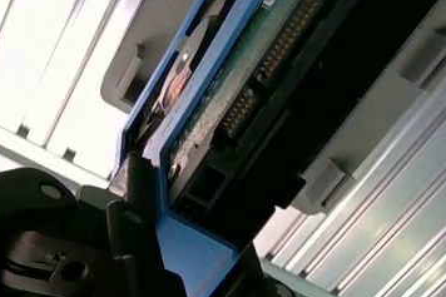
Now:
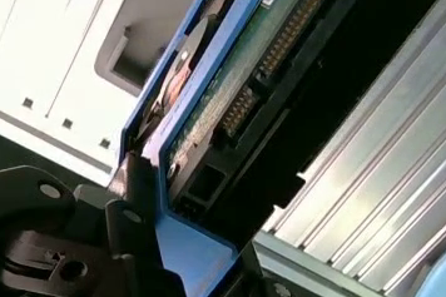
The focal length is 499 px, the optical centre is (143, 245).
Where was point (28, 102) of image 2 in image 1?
[23, 130]
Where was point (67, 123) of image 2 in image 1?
[68, 154]
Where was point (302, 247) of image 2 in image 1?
[336, 291]
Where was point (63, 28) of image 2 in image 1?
[63, 46]
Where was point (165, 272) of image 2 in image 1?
on the gripper
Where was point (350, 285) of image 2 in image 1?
out of view
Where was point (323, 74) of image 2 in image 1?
moved
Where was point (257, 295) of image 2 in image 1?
on the gripper
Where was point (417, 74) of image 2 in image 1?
out of view
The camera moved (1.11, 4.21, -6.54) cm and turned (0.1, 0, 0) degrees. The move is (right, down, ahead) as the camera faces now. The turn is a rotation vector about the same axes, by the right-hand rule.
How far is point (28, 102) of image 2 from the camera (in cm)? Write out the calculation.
Same point in image 1: (23, 130)
Lens distortion: small
Without the rotation = (23, 130) rotated by (-0.1, 0, 0) degrees = (23, 131)
Parallax in y = 131 − 102 = 29 px
Pixels from centre = 131 − 245 = -114 px
Depth = (focal length × move down − pixels from centre × move ahead) / parallax = (499 × 4.21 − (-114) × (-6.54)) / 29 = (2100.79 − 745.56) / 29 = 1355.23 / 29 = 46.7 cm
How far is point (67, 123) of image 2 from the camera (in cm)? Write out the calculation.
Same point in image 1: (68, 154)
Lens distortion: small
Without the rotation = (68, 154) rotated by (-0.1, 0, 0) degrees = (68, 155)
Parallax in y = 155 − 123 = 32 px
Pixels from centre = 155 − 245 = -90 px
Depth = (focal length × move down − pixels from centre × move ahead) / parallax = (499 × 4.21 − (-90) × (-6.54)) / 32 = (2100.79 − 588.6) / 32 = 1512.19 / 32 = 47.3 cm
